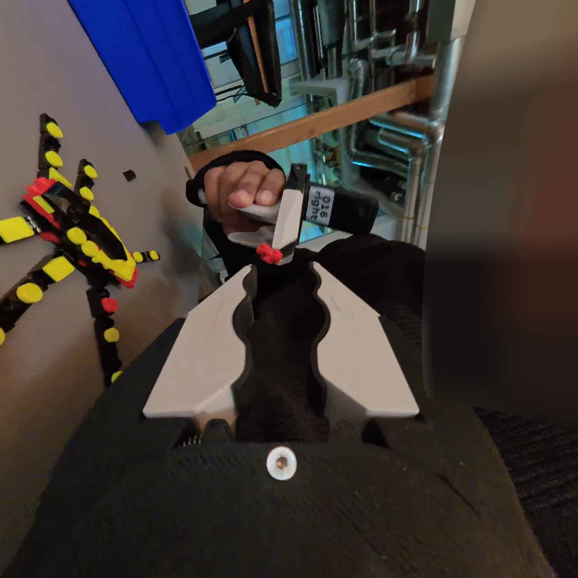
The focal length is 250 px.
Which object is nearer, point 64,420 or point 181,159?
point 64,420

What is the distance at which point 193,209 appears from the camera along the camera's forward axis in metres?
0.438

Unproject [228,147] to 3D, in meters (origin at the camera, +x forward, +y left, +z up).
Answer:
(2.535, 0.621, 1.423)

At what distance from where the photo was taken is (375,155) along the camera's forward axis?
3534 mm

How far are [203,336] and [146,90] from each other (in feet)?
1.136

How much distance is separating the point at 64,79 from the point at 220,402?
27.1cm

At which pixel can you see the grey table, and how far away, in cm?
[25, 74], 15.1 cm

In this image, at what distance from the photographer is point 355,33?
3414 millimetres

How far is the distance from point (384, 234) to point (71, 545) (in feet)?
11.864

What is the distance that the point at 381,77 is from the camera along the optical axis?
11.196 feet

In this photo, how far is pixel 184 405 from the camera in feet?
0.208

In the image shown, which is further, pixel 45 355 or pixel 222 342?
pixel 45 355

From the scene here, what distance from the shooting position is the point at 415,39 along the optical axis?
2.281 m

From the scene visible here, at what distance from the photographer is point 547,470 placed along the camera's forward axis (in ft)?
0.508

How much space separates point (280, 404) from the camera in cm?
20.2

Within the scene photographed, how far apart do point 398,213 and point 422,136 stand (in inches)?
40.10

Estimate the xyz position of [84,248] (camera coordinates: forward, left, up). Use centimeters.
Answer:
(12.4, 10.2, 2.0)

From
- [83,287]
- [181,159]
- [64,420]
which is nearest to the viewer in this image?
[64,420]
